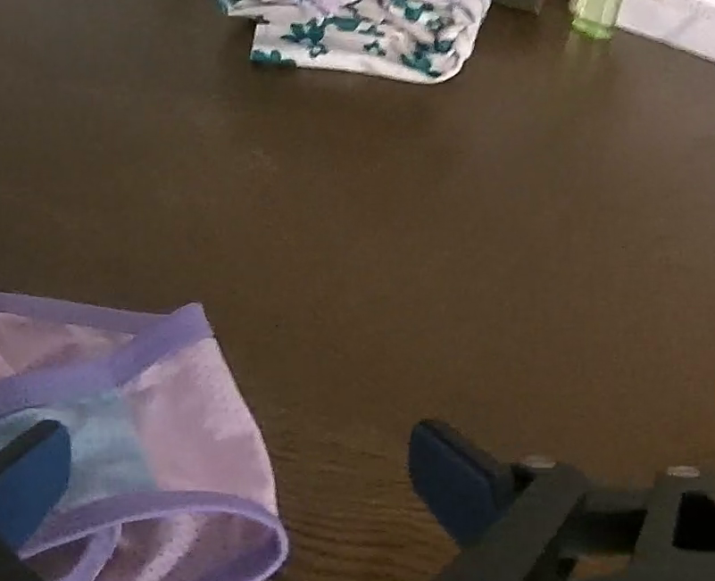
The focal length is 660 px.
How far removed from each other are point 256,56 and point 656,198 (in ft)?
0.735

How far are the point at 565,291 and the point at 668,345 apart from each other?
0.154ft

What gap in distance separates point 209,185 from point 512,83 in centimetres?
19.8

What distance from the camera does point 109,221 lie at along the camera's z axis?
0.816ft

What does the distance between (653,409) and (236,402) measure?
144 millimetres

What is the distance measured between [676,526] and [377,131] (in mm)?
264

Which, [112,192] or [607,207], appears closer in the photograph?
[112,192]

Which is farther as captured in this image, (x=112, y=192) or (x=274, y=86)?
(x=274, y=86)

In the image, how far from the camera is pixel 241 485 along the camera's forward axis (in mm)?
161

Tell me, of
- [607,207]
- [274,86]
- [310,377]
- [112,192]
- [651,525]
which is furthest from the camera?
[274,86]

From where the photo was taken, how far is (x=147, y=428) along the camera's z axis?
0.529ft

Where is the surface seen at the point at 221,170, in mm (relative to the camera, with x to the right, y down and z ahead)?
(-58, -52, 280)

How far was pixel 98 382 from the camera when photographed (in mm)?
165

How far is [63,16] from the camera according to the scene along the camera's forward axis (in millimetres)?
386

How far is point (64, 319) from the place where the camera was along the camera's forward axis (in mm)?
207

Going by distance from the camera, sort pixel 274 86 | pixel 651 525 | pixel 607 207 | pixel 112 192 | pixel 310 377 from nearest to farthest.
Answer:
1. pixel 651 525
2. pixel 310 377
3. pixel 112 192
4. pixel 607 207
5. pixel 274 86

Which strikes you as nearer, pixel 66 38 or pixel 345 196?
pixel 345 196

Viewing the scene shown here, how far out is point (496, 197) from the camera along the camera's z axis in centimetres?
29.0

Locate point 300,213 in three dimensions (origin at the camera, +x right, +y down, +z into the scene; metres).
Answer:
(-0.023, -0.031, 0.266)

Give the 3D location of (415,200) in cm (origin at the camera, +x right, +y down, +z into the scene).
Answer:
(2.5, -3.8, 28.1)

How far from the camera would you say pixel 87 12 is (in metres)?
0.392

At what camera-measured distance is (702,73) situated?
439 mm

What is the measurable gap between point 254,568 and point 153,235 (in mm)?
146
